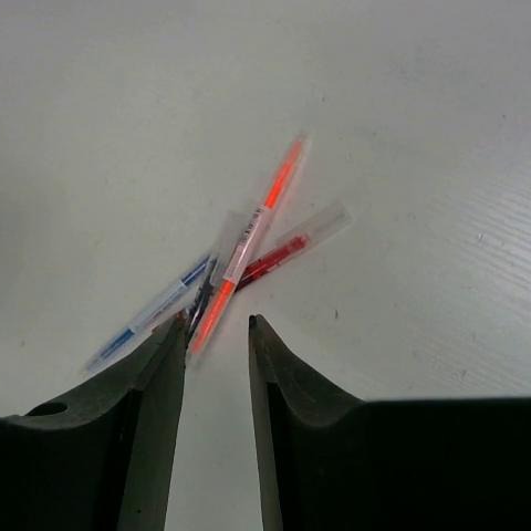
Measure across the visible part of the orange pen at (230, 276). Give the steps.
Physical size ≈ 14.4 cm
Edge pixels: (190, 353), (304, 138)
Size in the image = sqrt((304 - 190)^2 + (353 - 138)^2) = 243 px
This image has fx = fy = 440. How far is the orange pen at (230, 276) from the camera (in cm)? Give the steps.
Distance = focal length * physical size / size in the image = 440 * 14.4 / 243 = 26.1 cm
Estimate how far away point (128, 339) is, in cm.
28.7
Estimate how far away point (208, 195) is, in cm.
28.3
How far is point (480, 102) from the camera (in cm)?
22.9
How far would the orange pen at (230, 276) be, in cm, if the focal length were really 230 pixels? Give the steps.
Distance = focal length * physical size / size in the image = 230 * 14.4 / 243 = 13.6 cm
